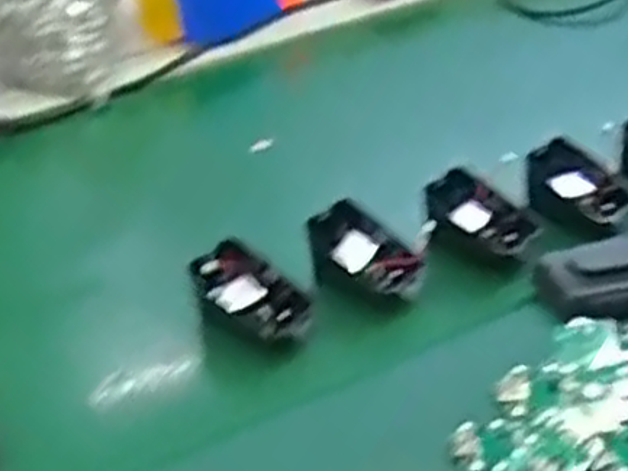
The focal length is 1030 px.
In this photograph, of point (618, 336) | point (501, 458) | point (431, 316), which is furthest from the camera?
point (431, 316)

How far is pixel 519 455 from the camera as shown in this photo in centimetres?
50.3

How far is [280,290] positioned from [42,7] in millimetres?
377

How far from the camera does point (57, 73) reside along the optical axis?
0.86 m

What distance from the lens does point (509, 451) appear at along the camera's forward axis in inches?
19.96

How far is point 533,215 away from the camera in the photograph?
0.66 m

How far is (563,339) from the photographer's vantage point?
21.62 inches

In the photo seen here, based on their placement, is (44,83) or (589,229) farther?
(44,83)

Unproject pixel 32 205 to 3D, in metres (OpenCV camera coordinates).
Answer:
(-0.231, -0.025, 0.837)

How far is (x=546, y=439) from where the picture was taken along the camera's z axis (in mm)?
508

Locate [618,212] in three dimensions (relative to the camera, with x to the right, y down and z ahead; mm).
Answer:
(192, -14, 667)

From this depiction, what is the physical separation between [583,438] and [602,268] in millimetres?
120

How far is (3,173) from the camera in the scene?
817mm

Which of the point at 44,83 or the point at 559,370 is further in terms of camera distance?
the point at 44,83

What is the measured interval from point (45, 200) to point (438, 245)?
1.168 ft

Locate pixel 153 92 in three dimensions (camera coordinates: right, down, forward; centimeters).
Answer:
(-13.7, -12.3, 87.9)

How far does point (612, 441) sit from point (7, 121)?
50.9 cm

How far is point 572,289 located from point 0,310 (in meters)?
0.47

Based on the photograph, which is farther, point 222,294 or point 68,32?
point 68,32

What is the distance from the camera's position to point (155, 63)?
88.8 cm

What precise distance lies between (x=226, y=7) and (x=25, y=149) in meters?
0.24

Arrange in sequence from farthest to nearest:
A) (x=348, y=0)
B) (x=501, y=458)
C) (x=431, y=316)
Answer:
(x=348, y=0) → (x=431, y=316) → (x=501, y=458)

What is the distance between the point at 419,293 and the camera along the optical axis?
0.64m
